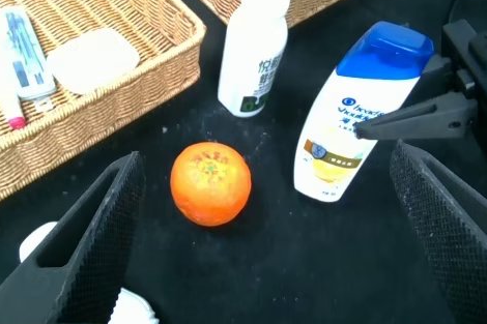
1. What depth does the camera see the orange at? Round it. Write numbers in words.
Twenty-seven centimetres.
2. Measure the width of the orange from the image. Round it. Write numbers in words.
Seven centimetres.
